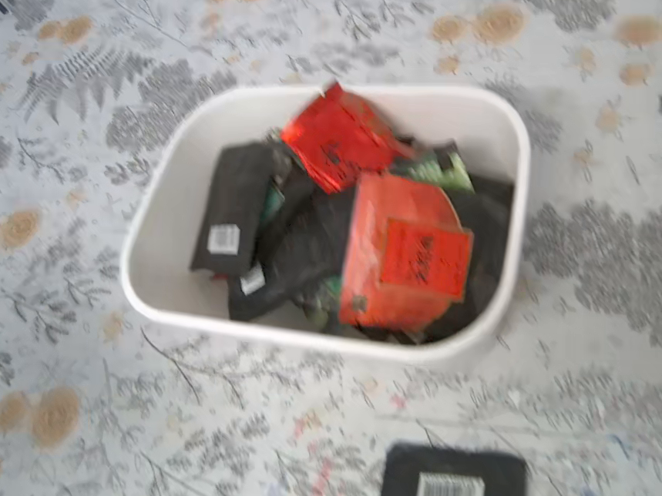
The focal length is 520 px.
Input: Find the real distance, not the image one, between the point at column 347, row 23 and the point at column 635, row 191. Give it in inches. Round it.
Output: 11in.
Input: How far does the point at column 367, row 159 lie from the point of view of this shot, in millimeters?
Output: 316mm.
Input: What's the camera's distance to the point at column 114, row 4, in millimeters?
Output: 613mm.
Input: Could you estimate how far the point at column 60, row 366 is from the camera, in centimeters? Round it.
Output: 41cm.
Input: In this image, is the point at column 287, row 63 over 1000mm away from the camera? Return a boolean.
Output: False
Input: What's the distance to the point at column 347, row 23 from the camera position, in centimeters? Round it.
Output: 47cm.
